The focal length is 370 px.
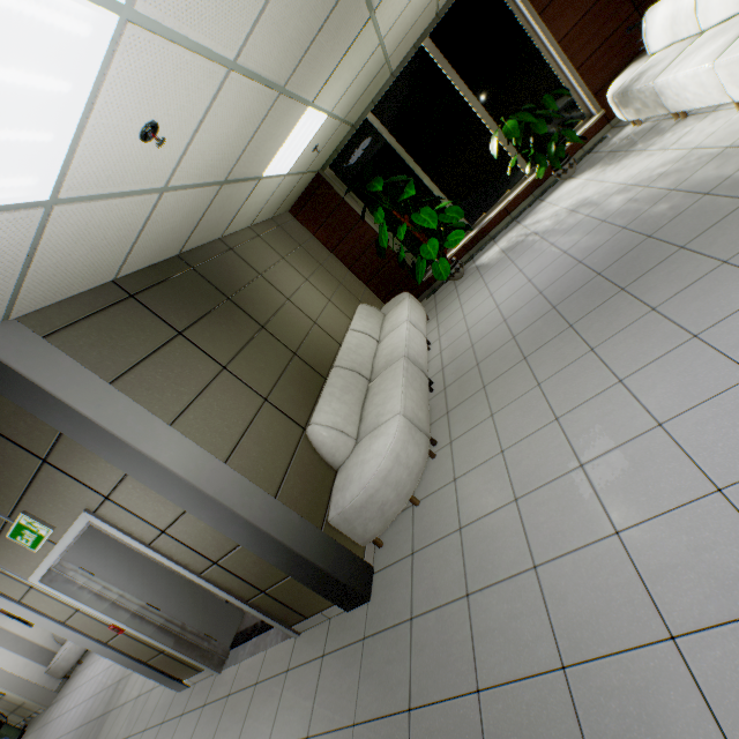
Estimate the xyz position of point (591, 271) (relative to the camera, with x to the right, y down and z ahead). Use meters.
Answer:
(2.29, -1.01, 3.81)

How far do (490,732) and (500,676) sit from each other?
0.77ft

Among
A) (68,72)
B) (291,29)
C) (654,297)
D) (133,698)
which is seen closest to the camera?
(68,72)

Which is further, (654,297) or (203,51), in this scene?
(654,297)

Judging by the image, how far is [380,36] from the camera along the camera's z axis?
4422 millimetres

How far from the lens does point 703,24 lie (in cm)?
411

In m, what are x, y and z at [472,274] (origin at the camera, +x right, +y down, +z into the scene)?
(1.87, -1.73, 6.70)

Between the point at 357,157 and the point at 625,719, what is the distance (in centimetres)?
795

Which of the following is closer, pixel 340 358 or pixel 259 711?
pixel 259 711

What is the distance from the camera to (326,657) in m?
3.00

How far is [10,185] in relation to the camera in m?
1.67

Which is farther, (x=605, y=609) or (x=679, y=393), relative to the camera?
(x=679, y=393)

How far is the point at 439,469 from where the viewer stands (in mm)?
3535

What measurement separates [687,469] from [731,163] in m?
3.14

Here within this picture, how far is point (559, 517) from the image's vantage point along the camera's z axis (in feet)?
7.45

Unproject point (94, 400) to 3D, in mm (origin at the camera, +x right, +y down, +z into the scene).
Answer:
(-1843, 205, 2473)

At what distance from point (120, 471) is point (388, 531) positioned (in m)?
2.28

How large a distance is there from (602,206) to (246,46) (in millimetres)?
4334

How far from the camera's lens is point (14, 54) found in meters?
1.30

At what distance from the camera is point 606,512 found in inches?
81.8

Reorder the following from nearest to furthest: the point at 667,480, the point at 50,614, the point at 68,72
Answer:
the point at 68,72 < the point at 667,480 < the point at 50,614

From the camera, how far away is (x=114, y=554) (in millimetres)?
4039

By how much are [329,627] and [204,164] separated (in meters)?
4.08
